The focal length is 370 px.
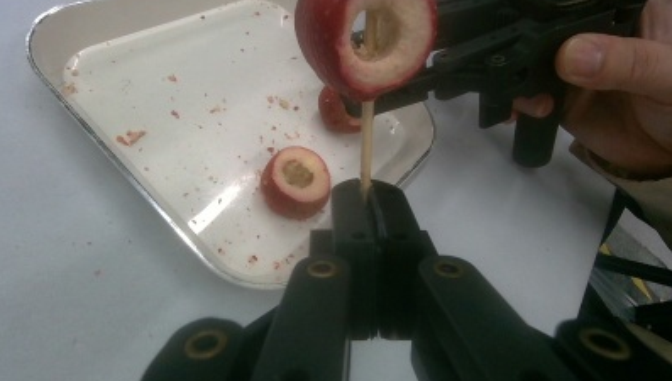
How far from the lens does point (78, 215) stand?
13.2 cm

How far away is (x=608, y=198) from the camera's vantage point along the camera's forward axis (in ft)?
0.922

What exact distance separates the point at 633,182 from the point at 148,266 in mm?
267

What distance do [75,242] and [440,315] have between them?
129 millimetres

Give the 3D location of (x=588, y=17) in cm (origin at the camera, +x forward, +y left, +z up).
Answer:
(15.7, -10.7, 7.3)

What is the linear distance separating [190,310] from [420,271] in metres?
0.098

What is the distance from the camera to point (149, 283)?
0.433 feet

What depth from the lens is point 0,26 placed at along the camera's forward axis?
0.153 metres

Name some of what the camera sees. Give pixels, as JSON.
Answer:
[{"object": "thin wooden skewer", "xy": [364, 151]}]

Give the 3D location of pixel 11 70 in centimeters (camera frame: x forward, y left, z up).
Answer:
(14.6, 13.3, 4.9)

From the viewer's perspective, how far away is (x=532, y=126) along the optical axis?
0.221m

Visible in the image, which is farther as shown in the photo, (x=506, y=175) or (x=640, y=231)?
(x=640, y=231)

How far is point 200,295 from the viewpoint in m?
0.137

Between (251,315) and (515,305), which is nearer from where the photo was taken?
(251,315)

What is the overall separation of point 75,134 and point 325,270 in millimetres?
131

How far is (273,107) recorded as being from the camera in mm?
187

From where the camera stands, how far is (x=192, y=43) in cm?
18.6

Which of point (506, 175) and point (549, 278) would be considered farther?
point (506, 175)
